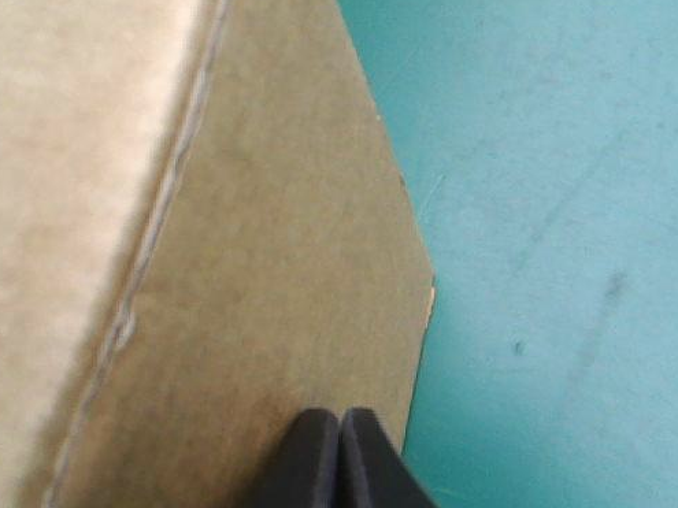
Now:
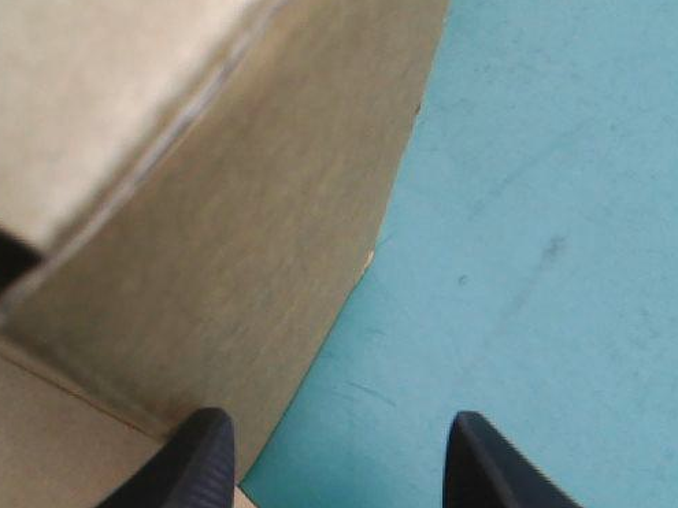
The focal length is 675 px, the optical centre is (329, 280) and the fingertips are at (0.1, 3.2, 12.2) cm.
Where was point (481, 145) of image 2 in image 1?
[512, 188]
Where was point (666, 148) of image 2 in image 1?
out of view
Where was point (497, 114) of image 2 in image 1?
[523, 146]
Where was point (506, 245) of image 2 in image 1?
[560, 297]
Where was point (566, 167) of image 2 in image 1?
[613, 188]
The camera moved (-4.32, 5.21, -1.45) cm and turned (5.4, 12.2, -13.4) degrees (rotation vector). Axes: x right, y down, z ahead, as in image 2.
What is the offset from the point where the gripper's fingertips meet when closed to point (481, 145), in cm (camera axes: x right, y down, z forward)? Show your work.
In image 1: (512, 188)
Lens distortion: small
Corrected for the turn = (512, 188) rotated by (-5.4, -12.2, 13.4) degrees = (373, 281)
Shift in y = 281 - 145 = 136 px
Pixels from centre = 281 - 280 = 1 px
Depth = (focal length * move down - pixels from centre * move ahead) / shift = (675 * 5.21 - 1 * (-1.45)) / 136 = (3516.75 - (-1.45)) / 136 = 3518.2 / 136 = 25.9 cm
Right of the camera = (x - centre x) * depth / focal length = (481 - 329) * 25.9 / 675 = 5.8 cm
Down from the camera = (y - centre y) * depth / focal length = (145 - 280) * 25.9 / 675 = -5.2 cm
Offset = (right, down, depth) - fingertips = (5.8, -5.2, 25.9) - (0.1, 3.2, 12.2) = (5.7, -8.4, 13.7) cm
Is that point where the fingertips would close? no
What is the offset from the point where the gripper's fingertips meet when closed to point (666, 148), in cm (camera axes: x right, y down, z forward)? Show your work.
In image 1: out of view, so can't triangulate
Depth ~ 26.5 cm
Right of the camera ~ 13.1 cm
Down from the camera ~ -5.1 cm
Offset = (right, down, depth) - fingertips = (13.1, -5.1, 26.5) - (0.1, 3.2, 12.2) = (13.0, -8.3, 14.3) cm
Is that point where the fingertips would close? no
